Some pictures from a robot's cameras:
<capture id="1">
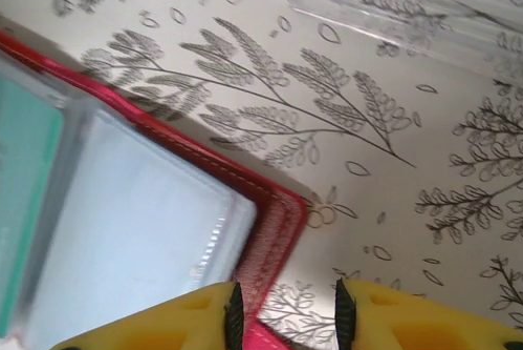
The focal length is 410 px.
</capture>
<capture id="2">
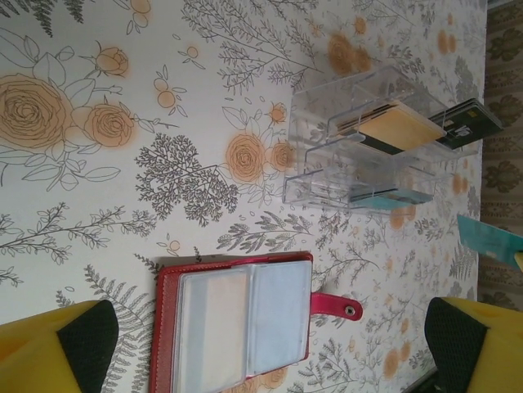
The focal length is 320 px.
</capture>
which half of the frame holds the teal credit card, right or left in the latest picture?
right

